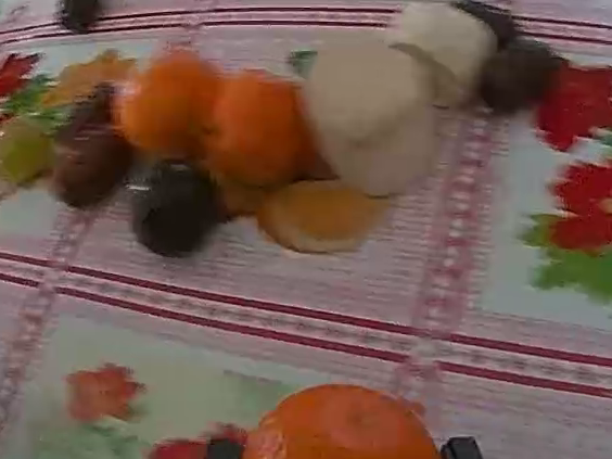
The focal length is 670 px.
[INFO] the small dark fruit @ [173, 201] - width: 27 millimetres
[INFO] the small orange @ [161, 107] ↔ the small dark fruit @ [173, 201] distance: 33 millimetres
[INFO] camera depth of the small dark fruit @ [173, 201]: 185 millimetres
